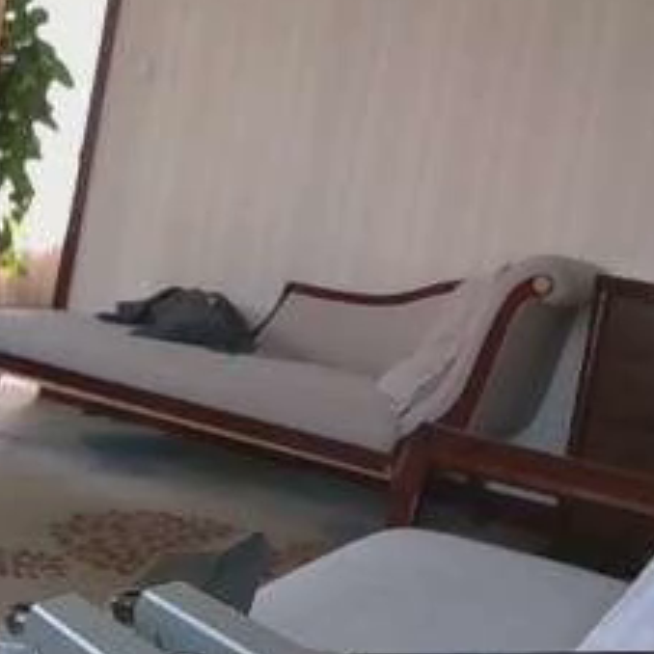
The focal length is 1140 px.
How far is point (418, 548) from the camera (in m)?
1.628
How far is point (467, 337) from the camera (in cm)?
314.3
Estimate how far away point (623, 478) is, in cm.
173.8
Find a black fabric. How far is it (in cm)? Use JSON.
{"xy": [180, 313], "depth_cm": 380.8}
